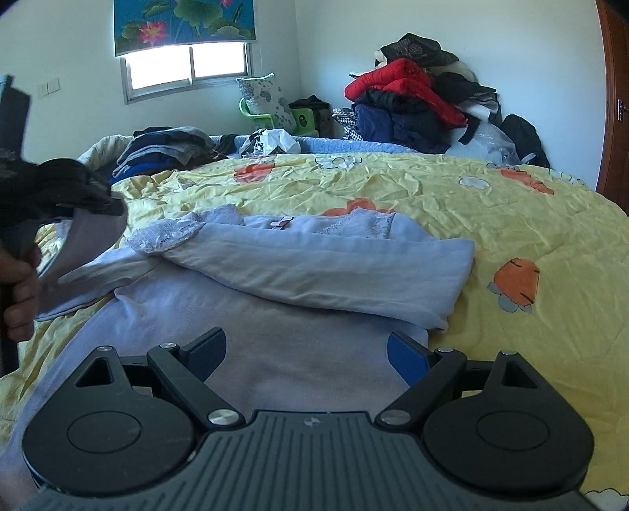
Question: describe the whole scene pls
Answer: It's a bedroom with a yellow quilt on the bed and a pale, partly folded garment lying on top. A black gripper is in the foreground, and a hand holding another black device is at the left. Behind the bed are piles of clothes, a green chair with a cushion, and a window with a floral blind.

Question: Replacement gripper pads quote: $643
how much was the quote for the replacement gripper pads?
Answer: The quote was $643.

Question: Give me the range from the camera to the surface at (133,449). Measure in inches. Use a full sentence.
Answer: In camera coordinates, the surface at (133,449) has a depth of 1.6 inches.

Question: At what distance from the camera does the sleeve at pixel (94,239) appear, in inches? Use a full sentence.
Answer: The sleeve at pixel (94,239) appears at a camera distance of 8.7 inches.

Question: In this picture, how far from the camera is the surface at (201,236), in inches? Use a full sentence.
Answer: The z-distance from the camera to the surface at (201,236) is 13.7 inches.

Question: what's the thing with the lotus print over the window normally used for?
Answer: Blocking light and giving privacy

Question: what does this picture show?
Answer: A gripper faces a pale lilac long-sleeved garment being folded on a bed with a yellow printed quilt.

